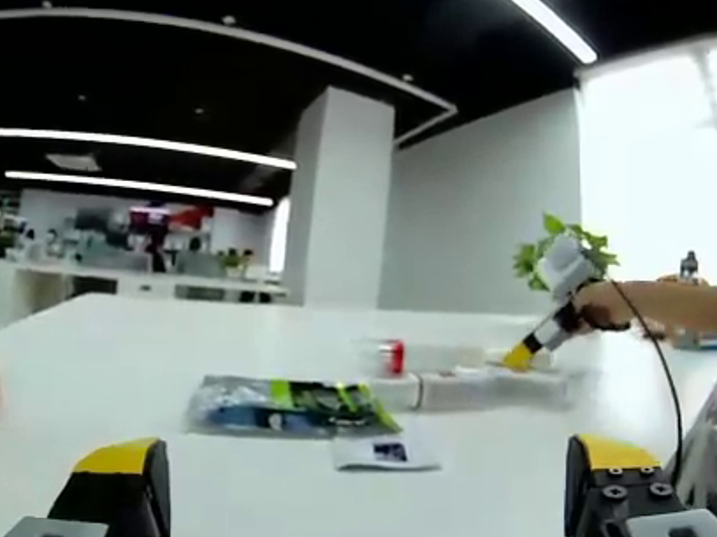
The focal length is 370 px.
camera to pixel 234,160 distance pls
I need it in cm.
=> 482.0 cm.
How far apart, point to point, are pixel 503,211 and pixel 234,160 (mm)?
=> 3613 mm.
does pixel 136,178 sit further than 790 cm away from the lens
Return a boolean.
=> False
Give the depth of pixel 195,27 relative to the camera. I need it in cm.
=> 215.0 cm.
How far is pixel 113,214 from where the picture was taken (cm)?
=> 441.8 cm.
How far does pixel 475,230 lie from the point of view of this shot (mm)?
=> 3272 mm.
